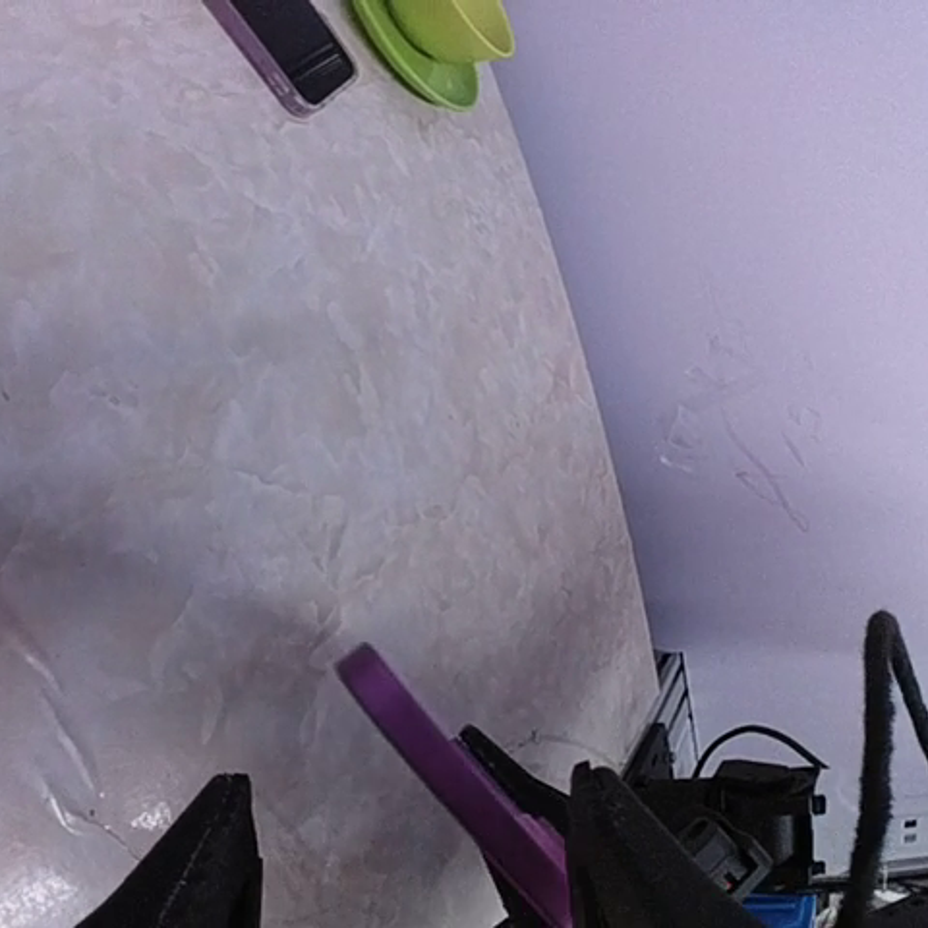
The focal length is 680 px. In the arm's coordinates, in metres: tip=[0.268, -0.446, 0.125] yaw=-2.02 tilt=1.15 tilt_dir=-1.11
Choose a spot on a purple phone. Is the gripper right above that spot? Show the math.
Purple phone: at (283, 37)
Going straight down, the gripper lands at: (63, 745)
Offset right in the image ≈ 0.039 m
Offset up in the image ≈ 0.308 m
Image right, in the arm's axes = (cos(yaw), sin(yaw)) = (cos(-2.02), sin(-2.02)) = (-0.434, -0.901)
Image up, in the arm's axes = (-sin(yaw), cos(yaw)) = (0.901, -0.434)
Move = offset right × image right + offset up × image up = 0.039 × (-0.434, -0.901) + 0.308 × (0.901, -0.434) = (0.261, -0.169) m
Goal = tip + move = (0.268, -0.446) + (0.261, -0.169) = (0.529, -0.615) m
Distance to move = √(0.261² + (-0.169)²) = 0.311 m
Lined up (within 0.02 m)? 0.311 ≥ 0.02, so no
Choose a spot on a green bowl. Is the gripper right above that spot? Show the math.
Green bowl: at (455, 29)
Going straight down, the gripper lands at: (63, 745)
Offset right in the image ≈ 0.147 m
Offset up in the image ≈ 0.406 m
Image right, in the arm's axes = (cos(yaw), sin(yaw)) = (cos(-2.02), sin(-2.02)) = (-0.434, -0.901)
Image up, in the arm's axes = (-sin(yaw), cos(yaw)) = (0.901, -0.434)
Move = offset right × image right + offset up × image up = 0.147 × (-0.434, -0.901) + 0.406 × (0.901, -0.434) = (0.302, -0.309) m
Goal = tip + move = (0.268, -0.446) + (0.302, -0.309) = (0.570, -0.755) m
Distance to move = √(0.302² + (-0.309)²) = 0.432 m
Lined up (within 0.02 m)? 0.432 ≥ 0.02, so no
